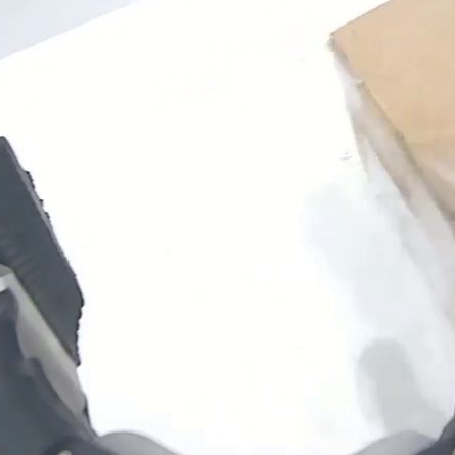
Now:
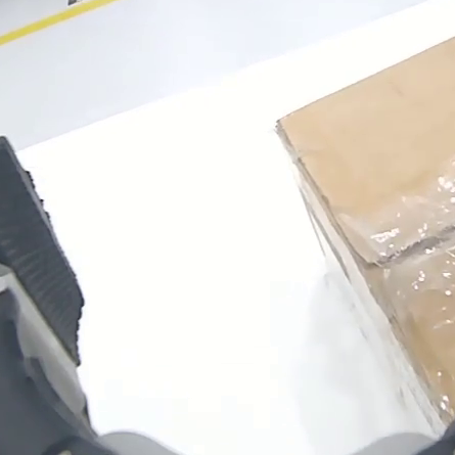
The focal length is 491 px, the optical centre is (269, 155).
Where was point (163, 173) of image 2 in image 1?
[161, 79]
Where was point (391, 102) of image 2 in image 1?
[426, 19]
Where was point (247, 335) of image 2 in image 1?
[261, 254]
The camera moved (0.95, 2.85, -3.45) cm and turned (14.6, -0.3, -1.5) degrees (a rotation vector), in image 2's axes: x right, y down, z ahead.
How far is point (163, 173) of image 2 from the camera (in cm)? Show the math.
In image 1: (161, 79)
Lens distortion: small
With the camera's turn undone = (161, 79) rotated by (-14.6, 0.3, 1.5) degrees = (165, 202)
Parallax in y = 202 - 173 = 29 px
Pixels from centre = 202 - 155 = 47 px
Depth = (focal length · move down - pixels from centre · move ahead) / parallax = (491 · 2.85 - 47 · (-3.45)) / 29 = (1399.35 - (-162.15)) / 29 = 1561.5 / 29 = 53.8 cm
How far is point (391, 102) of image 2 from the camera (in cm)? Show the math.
In image 1: (426, 19)
Lens distortion: small
With the camera's turn undone = (426, 19) rotated by (-14.6, 0.3, 1.5) degrees = (425, 151)
Parallax in y = 151 - 102 = 49 px
Pixels from centre = 151 - 155 = -4 px
Depth = (focal length · move down - pixels from centre · move ahead) / parallax = (491 · 2.85 - (-4) · (-3.45)) / 49 = (1399.35 - 13.8) / 49 = 1385.55 / 49 = 28.3 cm
